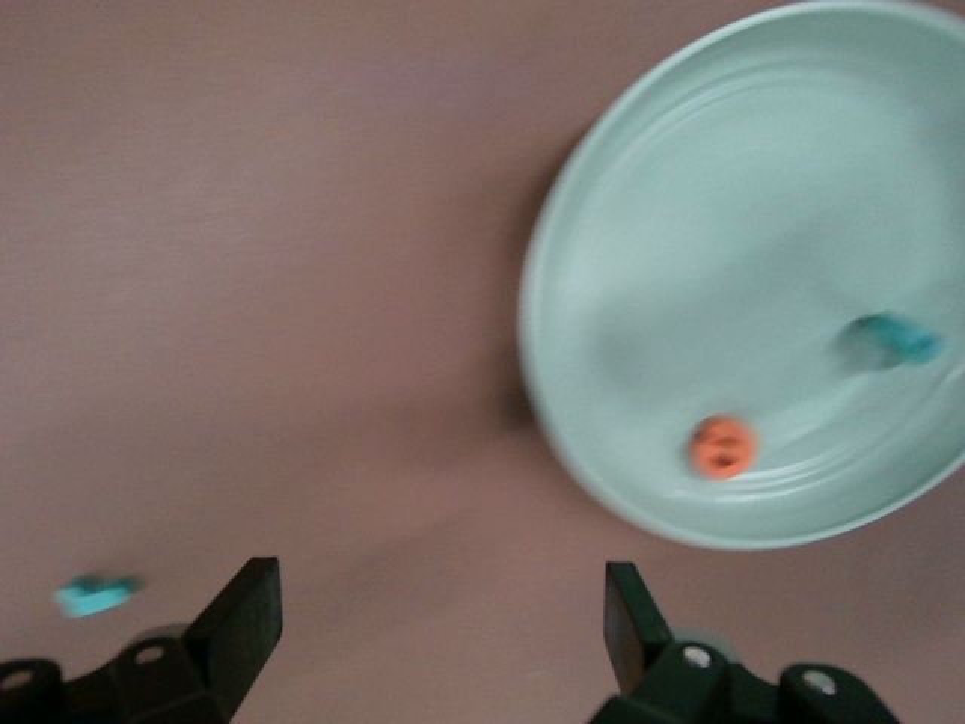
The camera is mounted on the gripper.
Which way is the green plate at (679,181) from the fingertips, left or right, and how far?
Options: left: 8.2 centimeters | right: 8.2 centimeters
right: 8.2 centimeters
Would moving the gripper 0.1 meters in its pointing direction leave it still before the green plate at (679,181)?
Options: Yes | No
No
